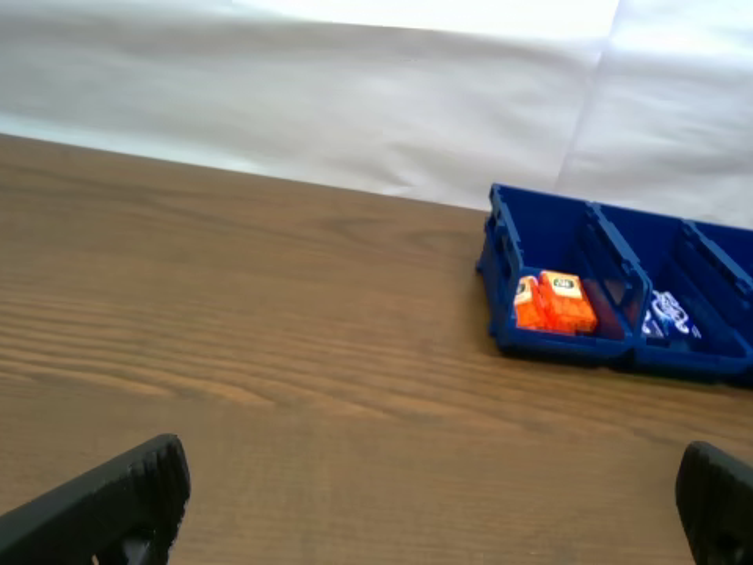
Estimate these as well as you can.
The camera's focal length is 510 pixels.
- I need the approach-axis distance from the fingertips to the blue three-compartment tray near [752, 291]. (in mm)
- 293 mm
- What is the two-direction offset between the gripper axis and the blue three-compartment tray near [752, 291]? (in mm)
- 237 mm to the right, then 106 mm down
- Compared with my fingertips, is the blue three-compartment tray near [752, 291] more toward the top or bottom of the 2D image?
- top
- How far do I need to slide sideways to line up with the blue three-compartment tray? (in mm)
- 237 mm to the right
